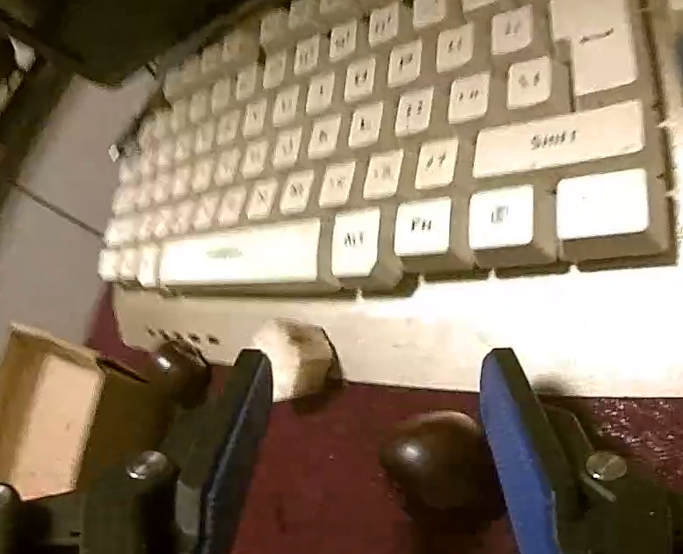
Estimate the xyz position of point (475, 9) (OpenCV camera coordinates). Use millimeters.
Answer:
(40, -80, 145)

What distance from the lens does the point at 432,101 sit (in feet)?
0.49

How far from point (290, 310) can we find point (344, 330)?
2.8 cm

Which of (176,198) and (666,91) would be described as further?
(176,198)

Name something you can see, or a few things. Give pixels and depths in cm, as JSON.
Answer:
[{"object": "keyboard", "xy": [555, 107], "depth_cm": 12.5}, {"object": "dark fruit", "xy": [439, 463], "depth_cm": 11.3}]

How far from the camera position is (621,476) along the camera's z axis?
0.07 m

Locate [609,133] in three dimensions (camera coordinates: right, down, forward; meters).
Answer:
(0.062, -0.033, 0.111)

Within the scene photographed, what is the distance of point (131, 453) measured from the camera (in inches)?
8.31

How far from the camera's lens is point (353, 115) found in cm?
17.3

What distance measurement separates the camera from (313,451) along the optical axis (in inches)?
6.67

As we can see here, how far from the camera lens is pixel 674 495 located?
7.3 cm

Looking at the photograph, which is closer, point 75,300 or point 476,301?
point 476,301

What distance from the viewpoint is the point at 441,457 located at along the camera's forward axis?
0.11m

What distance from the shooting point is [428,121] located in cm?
15.0

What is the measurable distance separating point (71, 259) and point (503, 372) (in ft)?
3.33

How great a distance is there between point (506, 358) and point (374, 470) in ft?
0.20

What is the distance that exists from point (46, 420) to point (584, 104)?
357 millimetres

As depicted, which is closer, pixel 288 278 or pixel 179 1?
pixel 288 278
